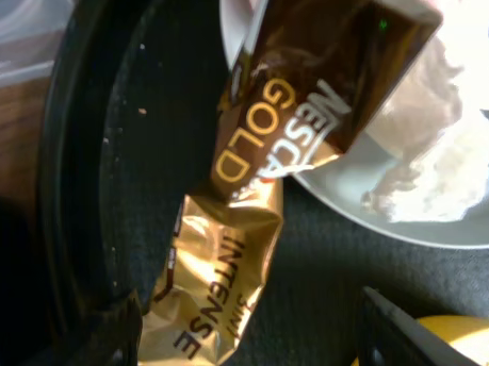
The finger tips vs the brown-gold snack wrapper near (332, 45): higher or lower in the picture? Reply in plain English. In the picture, the finger tips appear lower than the brown-gold snack wrapper near (332, 45).
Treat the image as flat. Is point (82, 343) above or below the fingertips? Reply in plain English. In the image, point (82, 343) is below the fingertips.
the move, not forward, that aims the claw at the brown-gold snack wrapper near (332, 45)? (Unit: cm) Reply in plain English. Shift 1.8 centimetres to the right and 6.7 centimetres up.
